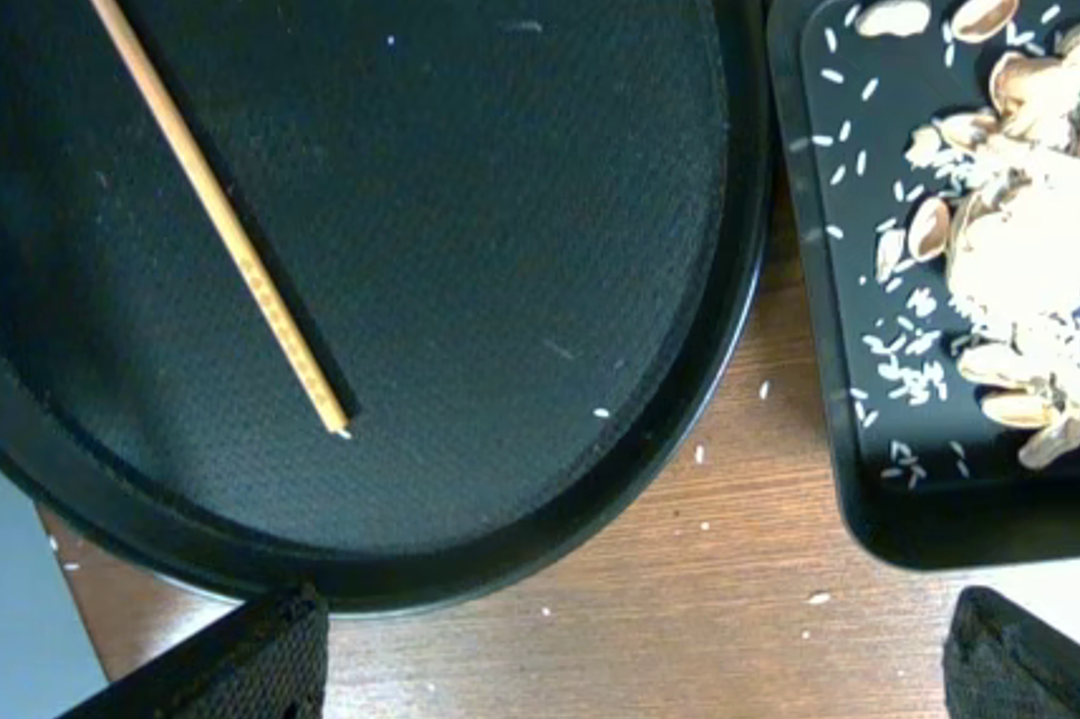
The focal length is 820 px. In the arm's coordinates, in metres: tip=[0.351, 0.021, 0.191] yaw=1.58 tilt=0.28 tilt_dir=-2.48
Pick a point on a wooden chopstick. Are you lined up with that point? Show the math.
Wooden chopstick: pixel (187, 155)
Spot straight below the gripper: (728, 323)
Offset right in the image ≈ -0.204 m
Offset up in the image ≈ 0.053 m
Image right, in the arm's axes = (cos(yaw), sin(yaw)) = (cos(1.58), sin(1.58)) = (-0.009, 1.000)
Image up, in the arm's axes = (-sin(yaw), cos(yaw)) = (-1.000, -0.009)
Move = offset right × image right + offset up × image up = -0.204 × (-0.009, 1.000) + 0.053 × (-1.000, -0.009) = (-0.051, -0.204) m
Goal = tip + move = (0.351, 0.021) + (-0.051, -0.204) = (0.300, -0.183) m
Distance to move = √((-0.051)² + (-0.204)²) = 0.210 m
Lined up (within 0.02 m)? 0.210 ≥ 0.02, so no
